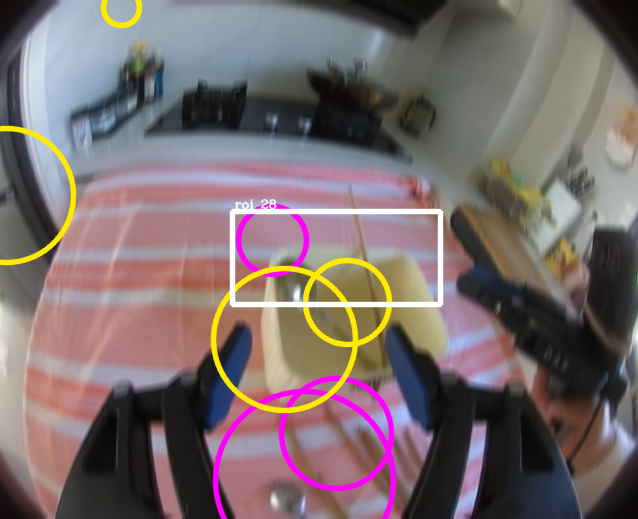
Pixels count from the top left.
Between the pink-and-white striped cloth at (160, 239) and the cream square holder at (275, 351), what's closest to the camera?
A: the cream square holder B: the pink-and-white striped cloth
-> A
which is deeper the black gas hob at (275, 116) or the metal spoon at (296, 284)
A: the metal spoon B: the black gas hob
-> B
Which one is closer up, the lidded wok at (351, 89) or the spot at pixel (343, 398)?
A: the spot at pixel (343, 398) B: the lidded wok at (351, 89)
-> A
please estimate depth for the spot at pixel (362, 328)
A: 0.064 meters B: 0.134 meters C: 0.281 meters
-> C
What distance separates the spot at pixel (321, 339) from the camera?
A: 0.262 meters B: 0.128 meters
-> A
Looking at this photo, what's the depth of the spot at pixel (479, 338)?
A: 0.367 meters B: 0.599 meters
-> A
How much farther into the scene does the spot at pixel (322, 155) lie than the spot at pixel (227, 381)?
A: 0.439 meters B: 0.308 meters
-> A
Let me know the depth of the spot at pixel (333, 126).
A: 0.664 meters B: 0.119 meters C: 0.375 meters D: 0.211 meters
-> A
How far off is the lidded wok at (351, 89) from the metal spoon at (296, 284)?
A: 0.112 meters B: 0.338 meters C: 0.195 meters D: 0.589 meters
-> D
